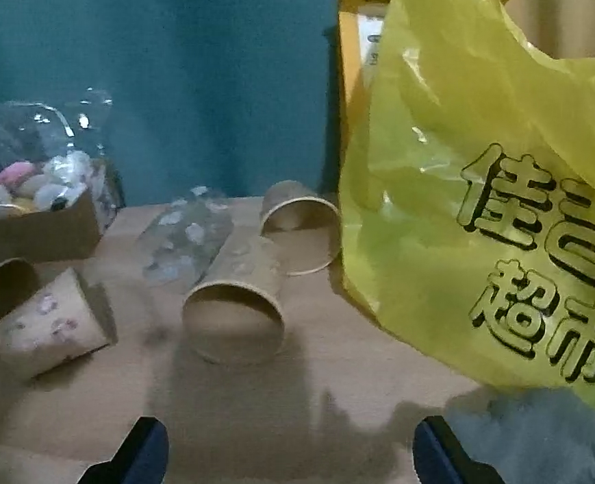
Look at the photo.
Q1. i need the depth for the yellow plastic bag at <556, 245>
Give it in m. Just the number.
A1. 0.223

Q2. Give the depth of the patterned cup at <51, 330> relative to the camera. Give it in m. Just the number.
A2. 0.262

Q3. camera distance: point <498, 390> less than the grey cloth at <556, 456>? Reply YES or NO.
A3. NO

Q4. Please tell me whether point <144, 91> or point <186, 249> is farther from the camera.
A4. point <144, 91>

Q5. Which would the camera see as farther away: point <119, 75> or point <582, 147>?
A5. point <119, 75>

